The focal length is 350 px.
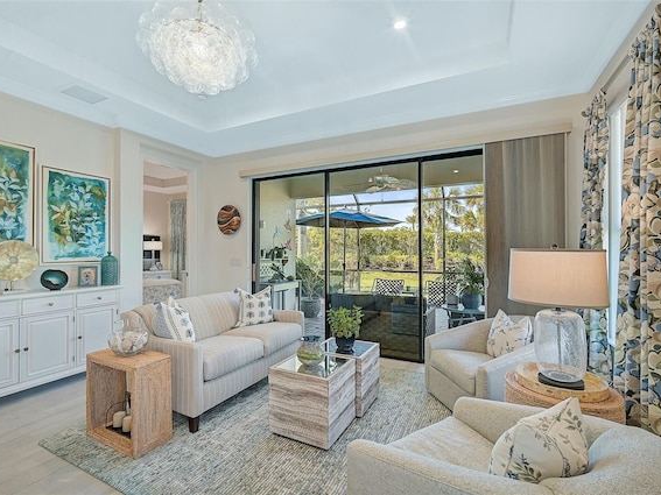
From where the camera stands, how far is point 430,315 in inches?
167

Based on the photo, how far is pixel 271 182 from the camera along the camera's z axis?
5.29 metres

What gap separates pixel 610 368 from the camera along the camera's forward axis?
8.25 ft

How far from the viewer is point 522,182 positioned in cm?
351

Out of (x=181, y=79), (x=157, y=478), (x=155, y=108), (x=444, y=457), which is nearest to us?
(x=444, y=457)

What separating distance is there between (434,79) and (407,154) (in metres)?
0.95

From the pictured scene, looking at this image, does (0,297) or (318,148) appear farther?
(318,148)

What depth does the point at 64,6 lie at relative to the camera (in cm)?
249

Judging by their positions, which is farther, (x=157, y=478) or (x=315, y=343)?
(x=315, y=343)

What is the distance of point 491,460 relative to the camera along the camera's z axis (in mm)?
1181

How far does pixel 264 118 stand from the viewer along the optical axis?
422 centimetres

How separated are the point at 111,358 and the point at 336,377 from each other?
1525 mm

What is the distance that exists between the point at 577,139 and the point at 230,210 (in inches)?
172

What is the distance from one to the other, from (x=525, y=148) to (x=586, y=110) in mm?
564

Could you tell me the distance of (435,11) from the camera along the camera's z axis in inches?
101

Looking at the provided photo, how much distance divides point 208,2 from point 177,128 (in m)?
2.49

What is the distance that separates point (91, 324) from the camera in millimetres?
3533

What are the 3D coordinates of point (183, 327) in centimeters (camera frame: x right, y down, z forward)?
(-119, 65, 276)

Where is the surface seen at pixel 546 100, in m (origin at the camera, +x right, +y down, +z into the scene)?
(2.10, -1.43, 3.45)

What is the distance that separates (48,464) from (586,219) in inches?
166

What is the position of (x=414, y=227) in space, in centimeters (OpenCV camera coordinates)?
(103, -24, 429)

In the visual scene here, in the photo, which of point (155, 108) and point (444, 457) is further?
point (155, 108)

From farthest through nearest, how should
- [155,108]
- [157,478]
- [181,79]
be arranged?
[155,108]
[181,79]
[157,478]
